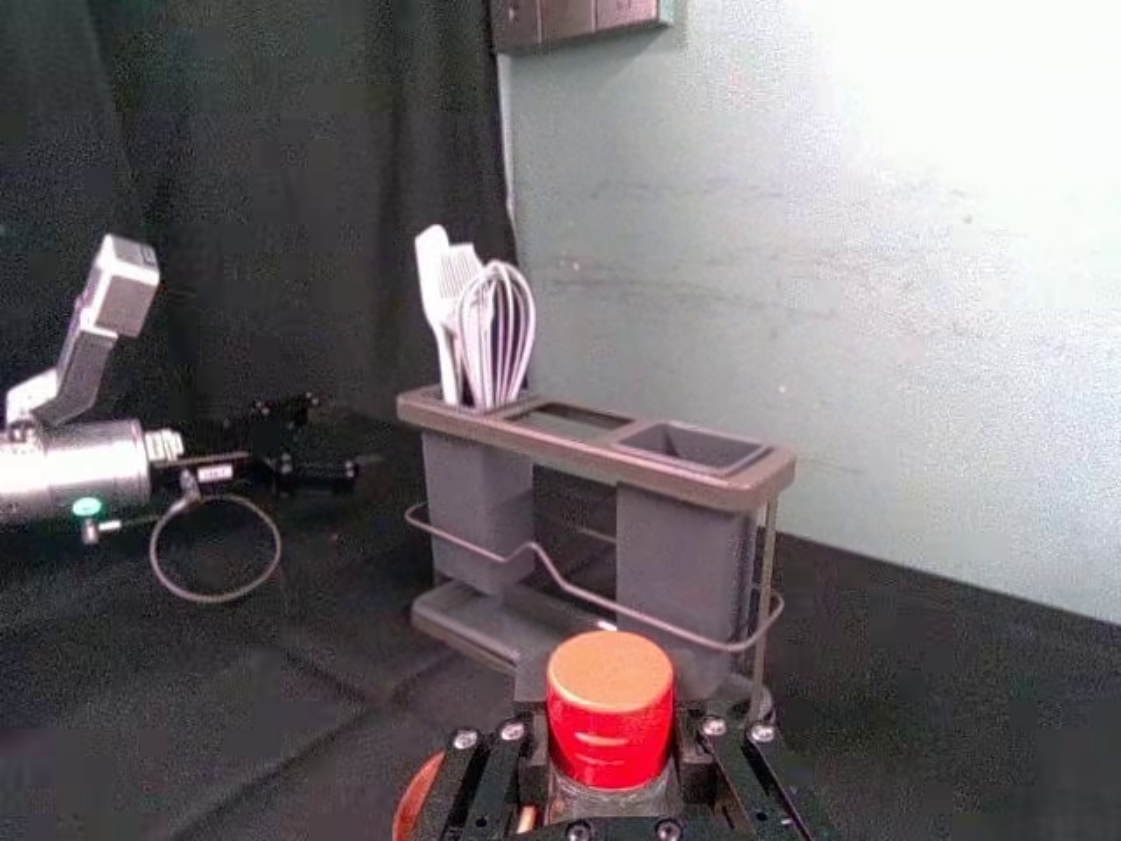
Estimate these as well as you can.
the red cap distance to camera ... 12 cm
